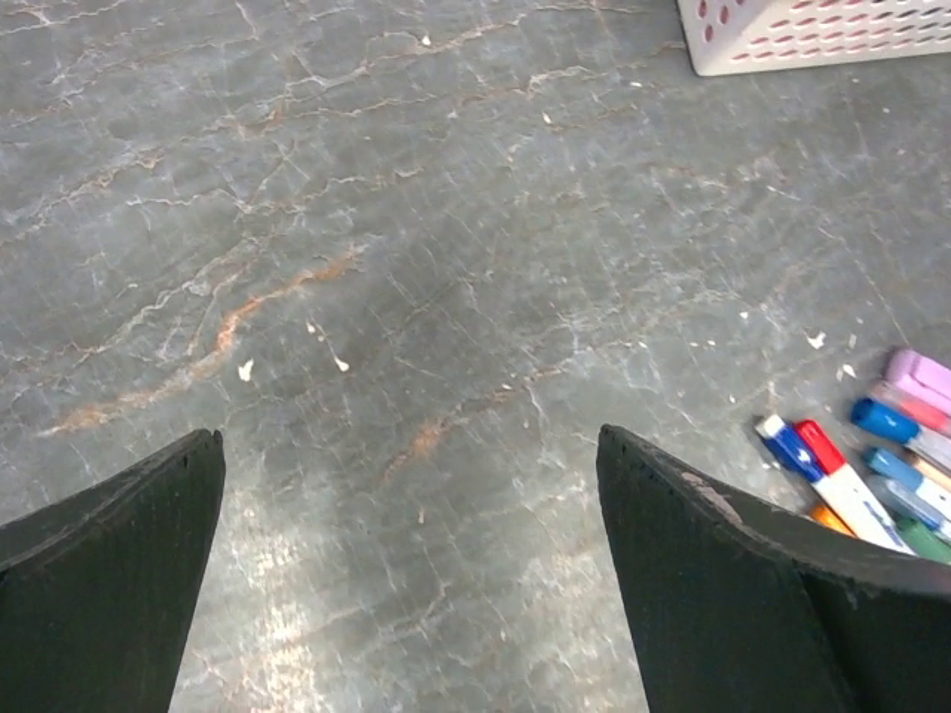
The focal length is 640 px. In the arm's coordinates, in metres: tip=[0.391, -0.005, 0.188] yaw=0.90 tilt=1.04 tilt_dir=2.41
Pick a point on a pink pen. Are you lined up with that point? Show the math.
Pink pen: pixel (919, 378)
Spot straight below the gripper: (374, 451)
Error right in the image ~ 0.298 m
Error up in the image ~ 0.036 m
Image right, in the arm's axes = (cos(yaw), sin(yaw)) = (cos(0.90), sin(0.90)) = (0.622, 0.783)
Image up, in the arm's axes = (-sin(yaw), cos(yaw)) = (-0.783, 0.622)
Move = error right * image right + error up * image up = 0.298 * (0.622, 0.783) + 0.036 * (-0.783, 0.622) = (0.157, 0.256) m
New position = tip + move = (0.391, -0.005) + (0.157, 0.256) = (0.548, 0.251) m
Distance to move = sqrt(0.157**2 + 0.256**2) = 0.300 m
Lined up (within 0.02 m)? 0.300 >= 0.02, so no
